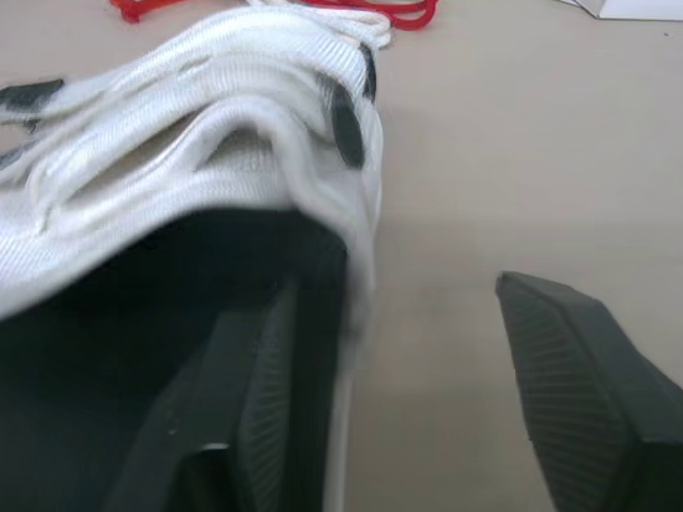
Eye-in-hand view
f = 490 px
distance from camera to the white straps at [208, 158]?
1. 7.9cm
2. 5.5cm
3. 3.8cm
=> 1. 7.9cm
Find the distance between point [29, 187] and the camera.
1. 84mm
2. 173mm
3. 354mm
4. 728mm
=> 1. 84mm
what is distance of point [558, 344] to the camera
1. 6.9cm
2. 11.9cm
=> 1. 6.9cm
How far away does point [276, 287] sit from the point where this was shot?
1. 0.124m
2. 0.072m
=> 2. 0.072m
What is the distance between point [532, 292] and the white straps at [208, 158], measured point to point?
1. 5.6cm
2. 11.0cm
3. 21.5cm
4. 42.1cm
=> 1. 5.6cm
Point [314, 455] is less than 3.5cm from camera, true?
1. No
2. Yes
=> 1. No
